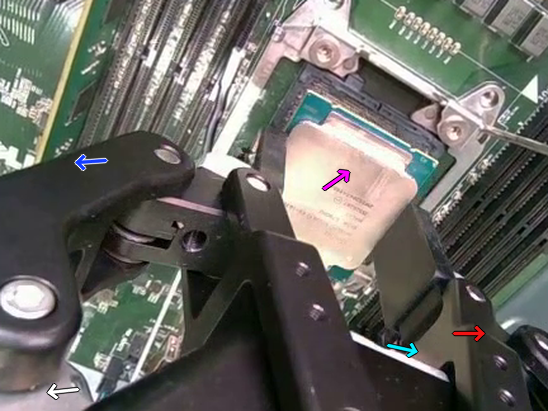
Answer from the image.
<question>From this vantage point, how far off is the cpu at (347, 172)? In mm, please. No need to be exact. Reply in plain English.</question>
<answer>The camera is separated from the cpu at (347, 172) by 146 mm.</answer>
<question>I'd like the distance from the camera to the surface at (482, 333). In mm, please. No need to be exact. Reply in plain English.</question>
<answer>The picture puts the surface at (482, 333) at a depth of 98 mm.</answer>
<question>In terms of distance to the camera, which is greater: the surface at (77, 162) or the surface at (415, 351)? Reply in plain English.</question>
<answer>Ranking the surface at (77, 162) and the surface at (415, 351) by depth, the farther comes out as the surface at (415, 351).</answer>
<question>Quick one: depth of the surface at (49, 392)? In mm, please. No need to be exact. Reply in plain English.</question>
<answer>The surface at (49, 392) appears at a camera distance of 63 mm.</answer>
